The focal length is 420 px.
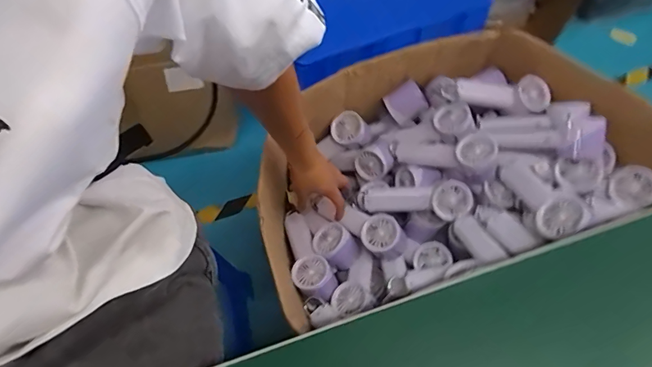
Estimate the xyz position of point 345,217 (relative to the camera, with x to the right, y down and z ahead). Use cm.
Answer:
(3.3, 6.0, 73.3)

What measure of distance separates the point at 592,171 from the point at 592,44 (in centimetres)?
98.6

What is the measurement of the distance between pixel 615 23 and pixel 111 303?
1.553 meters

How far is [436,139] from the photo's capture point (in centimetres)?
77.5

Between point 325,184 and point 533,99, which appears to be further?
point 533,99

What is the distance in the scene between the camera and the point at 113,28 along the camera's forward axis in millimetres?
195

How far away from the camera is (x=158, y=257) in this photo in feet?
1.073

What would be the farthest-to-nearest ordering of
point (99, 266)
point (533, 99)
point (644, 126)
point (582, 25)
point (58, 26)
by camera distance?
point (582, 25) → point (533, 99) → point (644, 126) → point (99, 266) → point (58, 26)

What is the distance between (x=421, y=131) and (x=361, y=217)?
0.214 meters

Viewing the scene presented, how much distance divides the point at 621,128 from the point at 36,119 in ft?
2.483

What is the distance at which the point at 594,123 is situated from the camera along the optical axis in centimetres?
64.9

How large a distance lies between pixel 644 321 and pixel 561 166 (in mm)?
444

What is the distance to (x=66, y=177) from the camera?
9.37 inches

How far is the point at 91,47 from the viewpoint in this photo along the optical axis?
196mm

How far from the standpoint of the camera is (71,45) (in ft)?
0.628

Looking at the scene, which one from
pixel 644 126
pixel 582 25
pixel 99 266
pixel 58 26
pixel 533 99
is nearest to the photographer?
pixel 58 26

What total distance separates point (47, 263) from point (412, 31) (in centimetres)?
86.3

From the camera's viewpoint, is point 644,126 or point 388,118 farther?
point 388,118

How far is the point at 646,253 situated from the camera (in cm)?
82.8

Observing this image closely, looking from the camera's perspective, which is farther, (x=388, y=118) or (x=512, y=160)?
(x=388, y=118)

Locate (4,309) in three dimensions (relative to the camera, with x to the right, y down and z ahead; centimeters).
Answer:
(-20.9, 8.2, 25.8)

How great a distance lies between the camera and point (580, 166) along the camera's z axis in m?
0.649

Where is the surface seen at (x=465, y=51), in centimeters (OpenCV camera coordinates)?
(26.1, -24.9, 80.8)
